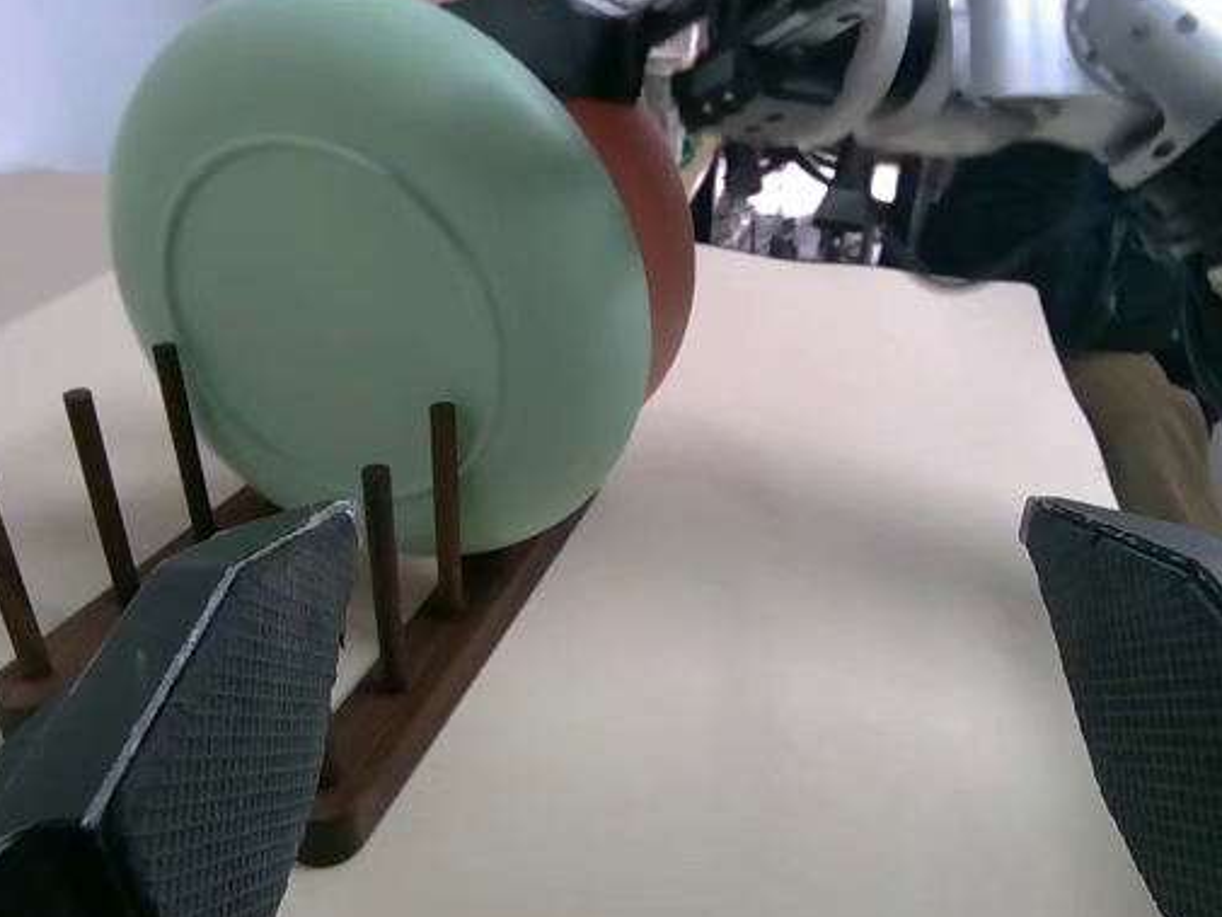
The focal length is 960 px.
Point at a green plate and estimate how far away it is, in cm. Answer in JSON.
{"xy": [371, 228], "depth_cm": 27.0}
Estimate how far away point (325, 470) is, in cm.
33.0
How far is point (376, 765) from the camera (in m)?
0.27
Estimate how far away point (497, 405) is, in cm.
29.2
